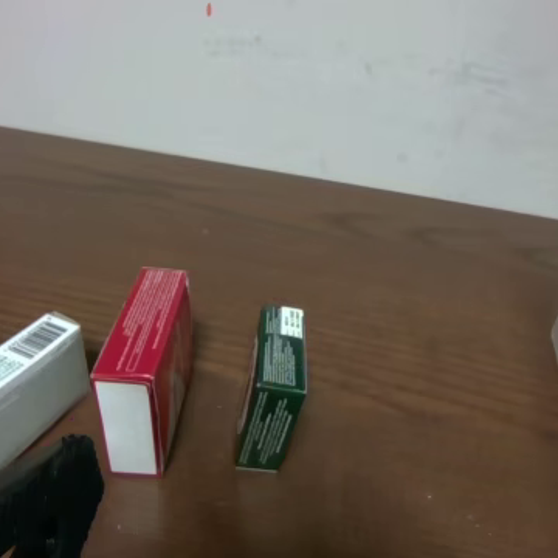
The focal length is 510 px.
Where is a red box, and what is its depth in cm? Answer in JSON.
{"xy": [141, 374], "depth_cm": 22.2}
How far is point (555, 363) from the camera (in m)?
0.377
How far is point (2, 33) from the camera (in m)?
0.559
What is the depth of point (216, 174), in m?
0.584
